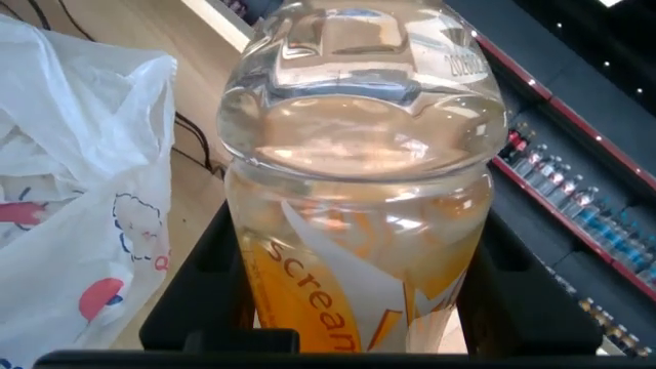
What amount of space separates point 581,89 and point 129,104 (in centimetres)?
199.1

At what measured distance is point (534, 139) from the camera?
5.604ft

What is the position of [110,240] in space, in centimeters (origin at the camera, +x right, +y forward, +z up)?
(-11.9, 18.2, -2.9)

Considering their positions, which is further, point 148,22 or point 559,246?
point 559,246

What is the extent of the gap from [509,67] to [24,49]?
5.710 ft

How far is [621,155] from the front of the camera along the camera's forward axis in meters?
1.577

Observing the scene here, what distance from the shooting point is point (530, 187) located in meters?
1.665

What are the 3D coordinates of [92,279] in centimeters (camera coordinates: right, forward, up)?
(-11.4, 16.1, -4.4)

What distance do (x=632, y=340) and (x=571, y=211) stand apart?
70.1 centimetres

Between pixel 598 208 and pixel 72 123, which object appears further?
pixel 598 208

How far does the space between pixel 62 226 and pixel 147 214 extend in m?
0.055

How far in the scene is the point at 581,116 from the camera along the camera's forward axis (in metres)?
1.638

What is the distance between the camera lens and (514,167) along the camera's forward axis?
1704 millimetres

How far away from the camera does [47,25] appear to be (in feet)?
1.402

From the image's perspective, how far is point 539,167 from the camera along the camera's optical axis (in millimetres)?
1665

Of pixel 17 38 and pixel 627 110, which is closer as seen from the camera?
pixel 17 38

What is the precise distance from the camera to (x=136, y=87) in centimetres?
27.0
